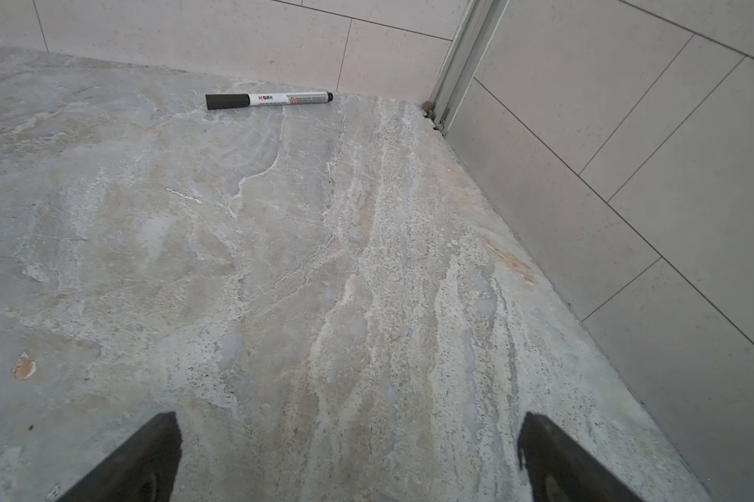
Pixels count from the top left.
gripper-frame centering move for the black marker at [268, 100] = 0.083 m to the left, 0.038 m up.
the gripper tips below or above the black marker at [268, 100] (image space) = Below.
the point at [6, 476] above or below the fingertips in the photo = Below.
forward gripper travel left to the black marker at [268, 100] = 0.330 m.
